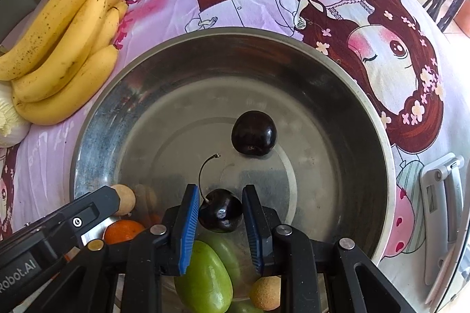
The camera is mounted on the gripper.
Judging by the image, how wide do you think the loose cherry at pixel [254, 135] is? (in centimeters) About 2.9 centimeters.
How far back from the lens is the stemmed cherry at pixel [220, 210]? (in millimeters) About 118 millimeters.
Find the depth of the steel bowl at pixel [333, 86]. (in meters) About 0.119 meters.
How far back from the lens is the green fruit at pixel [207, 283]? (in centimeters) About 10.3 centimeters.
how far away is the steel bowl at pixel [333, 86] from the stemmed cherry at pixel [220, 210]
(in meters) About 0.106 meters.
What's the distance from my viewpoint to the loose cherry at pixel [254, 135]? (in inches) About 5.0 inches.
